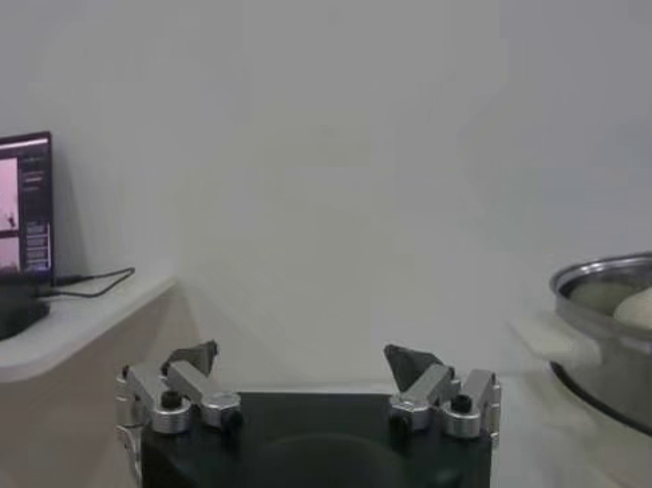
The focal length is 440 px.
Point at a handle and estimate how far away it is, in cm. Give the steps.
Location: (557, 344)
Opposite edges: (520, 318), (589, 364)
Size in pixels = √((589 − 520)² + (364 − 318)²) = 83 px
Real size ≈ 6.9 cm
Distance = focal length × real size / size in pixels = 440 × 6.9 / 83 = 36.6 cm
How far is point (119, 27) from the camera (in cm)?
69.6
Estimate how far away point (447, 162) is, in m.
0.647
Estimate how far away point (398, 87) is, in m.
0.643
